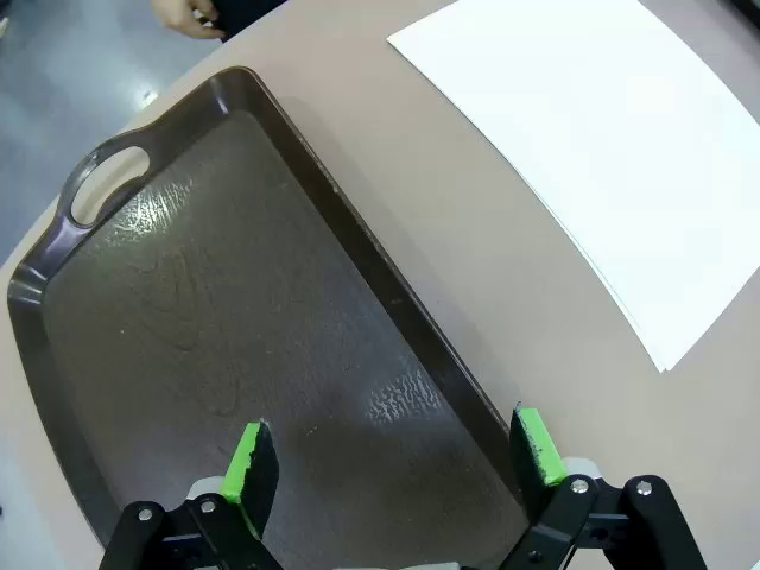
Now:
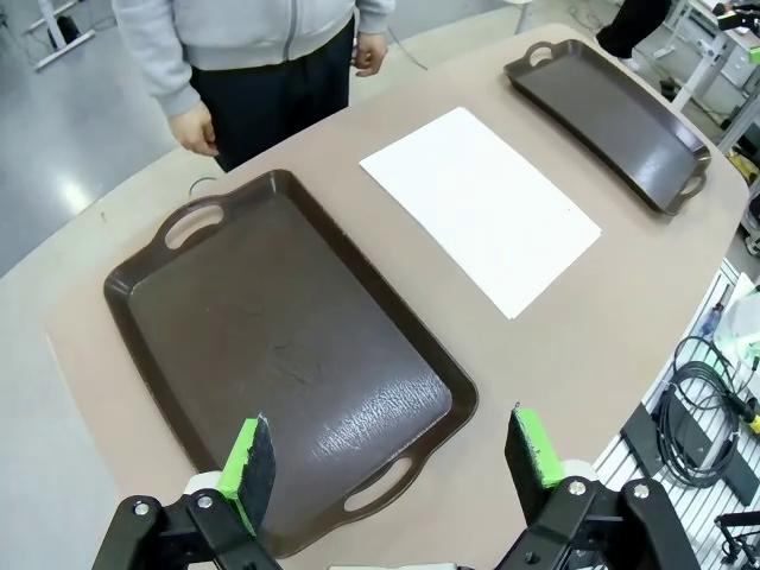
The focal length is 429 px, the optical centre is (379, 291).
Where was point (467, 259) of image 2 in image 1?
[596, 239]
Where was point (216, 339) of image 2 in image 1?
[136, 382]
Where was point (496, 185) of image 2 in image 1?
[649, 88]
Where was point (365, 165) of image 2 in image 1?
[397, 44]
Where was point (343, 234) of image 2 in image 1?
[335, 191]
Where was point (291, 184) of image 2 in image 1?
[251, 93]
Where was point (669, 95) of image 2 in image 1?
out of view
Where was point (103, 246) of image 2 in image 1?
hidden
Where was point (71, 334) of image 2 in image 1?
out of view
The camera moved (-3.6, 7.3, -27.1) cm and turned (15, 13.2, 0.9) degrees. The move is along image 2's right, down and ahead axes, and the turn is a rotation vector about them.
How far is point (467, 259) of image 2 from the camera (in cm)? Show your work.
Match in image 1: (596, 239)
Lens distortion: too large to triangulate
Estimated depth ≈ 53.2 cm
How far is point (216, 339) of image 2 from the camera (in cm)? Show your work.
Match in image 1: (136, 382)
Lens distortion: too large to triangulate
Estimated depth ≈ 46.3 cm
